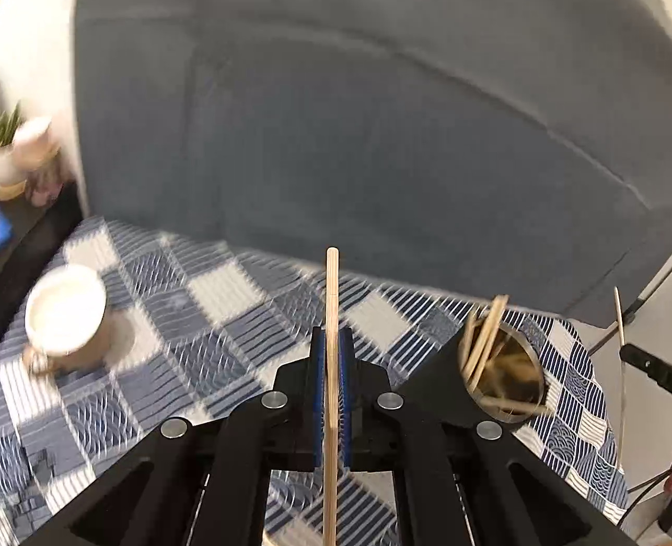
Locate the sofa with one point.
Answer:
[382,100]

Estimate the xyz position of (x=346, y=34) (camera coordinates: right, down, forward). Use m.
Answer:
(0.011, -0.222, 0.239)

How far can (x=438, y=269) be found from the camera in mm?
475

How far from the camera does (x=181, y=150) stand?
329mm

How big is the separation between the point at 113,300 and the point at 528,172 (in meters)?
0.544

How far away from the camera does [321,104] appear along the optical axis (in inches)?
11.55

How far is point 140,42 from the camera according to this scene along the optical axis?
226mm

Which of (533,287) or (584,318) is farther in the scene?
(584,318)

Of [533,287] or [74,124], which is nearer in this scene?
[74,124]

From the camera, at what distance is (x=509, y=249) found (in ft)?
1.446

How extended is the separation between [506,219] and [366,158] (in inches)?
8.61

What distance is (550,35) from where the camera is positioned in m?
0.212

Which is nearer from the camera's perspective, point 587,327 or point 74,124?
point 74,124

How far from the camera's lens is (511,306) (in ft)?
1.796

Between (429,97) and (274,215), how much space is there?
9.24 inches

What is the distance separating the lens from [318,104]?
29.4 cm

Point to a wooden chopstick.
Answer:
(331, 293)

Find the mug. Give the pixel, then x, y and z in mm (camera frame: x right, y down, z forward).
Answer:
(66, 317), at (-262, 48, 229)

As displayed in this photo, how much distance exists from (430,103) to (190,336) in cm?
36.7

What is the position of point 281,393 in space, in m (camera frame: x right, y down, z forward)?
(-0.015, 0.033, 0.082)
